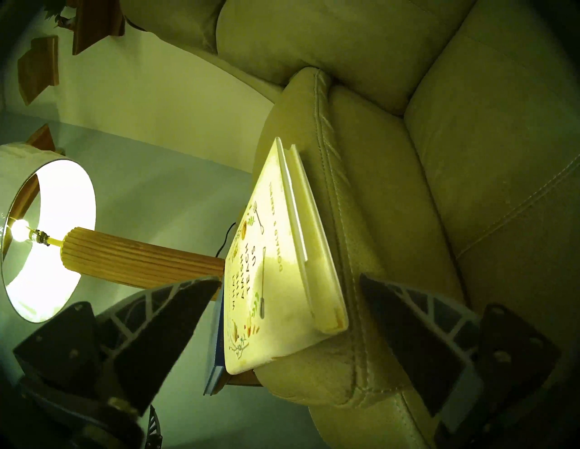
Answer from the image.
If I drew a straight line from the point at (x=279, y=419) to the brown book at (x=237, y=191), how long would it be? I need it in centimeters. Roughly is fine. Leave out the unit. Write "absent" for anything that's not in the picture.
absent
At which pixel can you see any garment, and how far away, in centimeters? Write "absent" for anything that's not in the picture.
absent
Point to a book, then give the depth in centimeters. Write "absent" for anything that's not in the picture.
(x=282, y=250), 12 centimetres
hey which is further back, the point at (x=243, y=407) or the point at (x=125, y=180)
point at (x=125, y=180)
